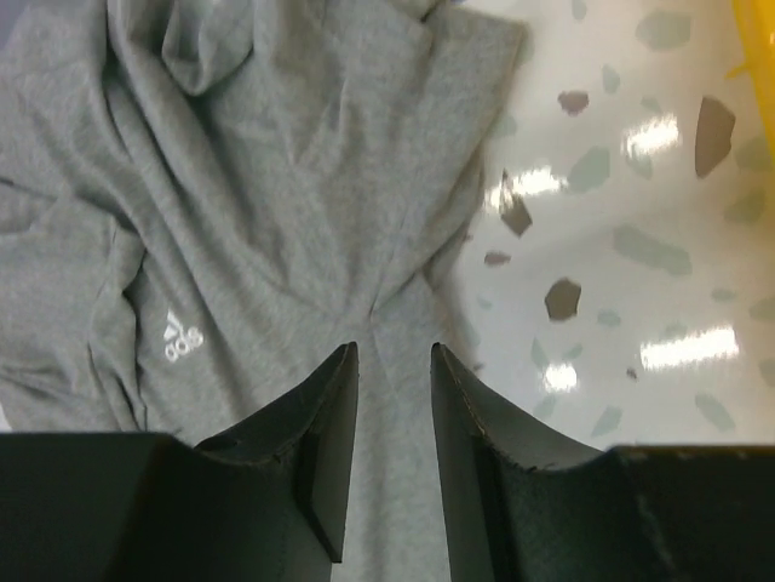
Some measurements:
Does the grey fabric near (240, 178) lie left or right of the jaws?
left
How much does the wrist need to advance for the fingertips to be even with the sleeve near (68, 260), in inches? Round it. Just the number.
4
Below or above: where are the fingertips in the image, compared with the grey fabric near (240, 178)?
below
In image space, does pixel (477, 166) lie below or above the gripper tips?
above
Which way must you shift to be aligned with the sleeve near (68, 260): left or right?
left
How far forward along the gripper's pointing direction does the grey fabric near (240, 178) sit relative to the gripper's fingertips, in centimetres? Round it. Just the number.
11
